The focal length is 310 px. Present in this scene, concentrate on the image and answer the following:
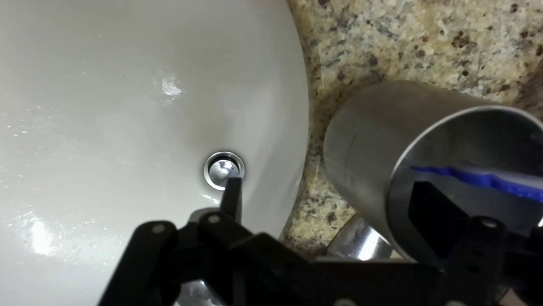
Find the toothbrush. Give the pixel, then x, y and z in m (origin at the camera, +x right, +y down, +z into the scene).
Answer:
(488, 180), at (0.101, 0.012, 0.146)

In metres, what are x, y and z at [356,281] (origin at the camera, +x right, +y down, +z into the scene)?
(0.024, 0.036, 0.087)

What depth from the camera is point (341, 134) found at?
0.176 m

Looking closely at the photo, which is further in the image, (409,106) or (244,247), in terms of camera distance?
(409,106)

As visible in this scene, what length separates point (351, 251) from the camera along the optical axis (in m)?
0.253

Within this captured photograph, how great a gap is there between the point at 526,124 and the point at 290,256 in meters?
0.113

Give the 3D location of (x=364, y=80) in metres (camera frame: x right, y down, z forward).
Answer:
(0.066, -0.053, 0.222)

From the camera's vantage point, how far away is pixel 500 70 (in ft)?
0.753

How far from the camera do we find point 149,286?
0.082 meters

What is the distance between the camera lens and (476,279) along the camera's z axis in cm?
8.0

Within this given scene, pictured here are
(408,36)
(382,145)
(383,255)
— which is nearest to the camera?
(382,145)

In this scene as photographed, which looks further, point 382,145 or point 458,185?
point 458,185

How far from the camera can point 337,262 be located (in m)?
0.096

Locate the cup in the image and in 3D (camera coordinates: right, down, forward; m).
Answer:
(369, 145), at (0.046, -0.004, 0.146)

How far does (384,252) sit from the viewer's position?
253 millimetres

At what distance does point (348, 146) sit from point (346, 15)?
100 millimetres

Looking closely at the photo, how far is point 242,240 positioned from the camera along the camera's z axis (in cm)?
9.7

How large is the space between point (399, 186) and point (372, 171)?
75 millimetres
